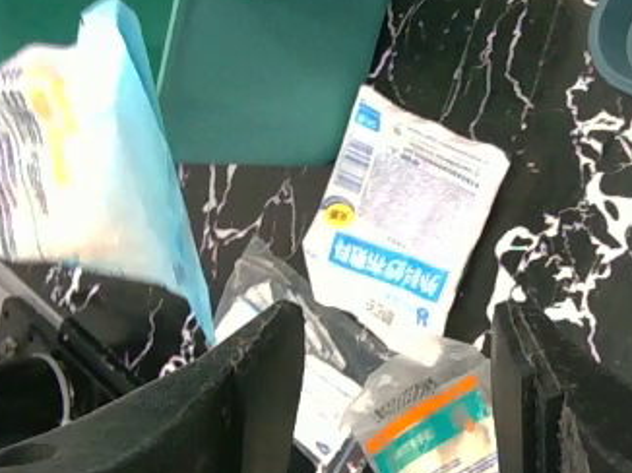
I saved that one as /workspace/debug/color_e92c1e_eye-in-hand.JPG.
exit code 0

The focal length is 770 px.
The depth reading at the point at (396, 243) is 36.2 cm.
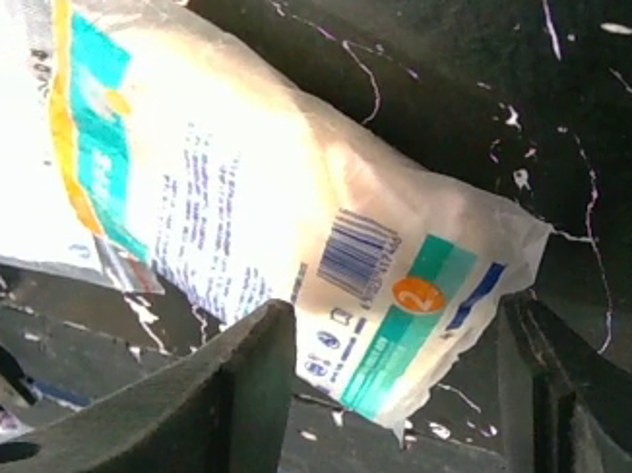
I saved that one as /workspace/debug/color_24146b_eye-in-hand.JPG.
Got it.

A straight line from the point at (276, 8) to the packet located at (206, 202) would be 3.9 cm long.
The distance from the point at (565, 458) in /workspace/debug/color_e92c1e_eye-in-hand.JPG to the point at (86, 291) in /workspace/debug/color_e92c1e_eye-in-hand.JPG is 53.9 cm.
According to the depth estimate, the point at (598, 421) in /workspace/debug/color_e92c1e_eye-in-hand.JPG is 8.0 cm from the camera.
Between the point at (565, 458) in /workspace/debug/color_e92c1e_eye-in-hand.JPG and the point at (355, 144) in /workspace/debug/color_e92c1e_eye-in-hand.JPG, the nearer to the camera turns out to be the point at (565, 458) in /workspace/debug/color_e92c1e_eye-in-hand.JPG.
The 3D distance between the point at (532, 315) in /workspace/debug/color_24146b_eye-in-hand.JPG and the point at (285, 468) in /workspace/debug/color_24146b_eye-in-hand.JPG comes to 20.9 cm.
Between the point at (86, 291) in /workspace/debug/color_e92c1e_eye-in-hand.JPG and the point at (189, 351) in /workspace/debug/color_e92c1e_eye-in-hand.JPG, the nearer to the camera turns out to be the point at (189, 351) in /workspace/debug/color_e92c1e_eye-in-hand.JPG.
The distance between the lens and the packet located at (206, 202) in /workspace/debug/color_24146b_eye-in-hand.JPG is 15.2 cm.
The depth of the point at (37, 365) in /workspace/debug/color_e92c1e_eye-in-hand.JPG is 57.2 cm.
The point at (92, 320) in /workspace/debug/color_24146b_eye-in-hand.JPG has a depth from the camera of 29.9 cm.
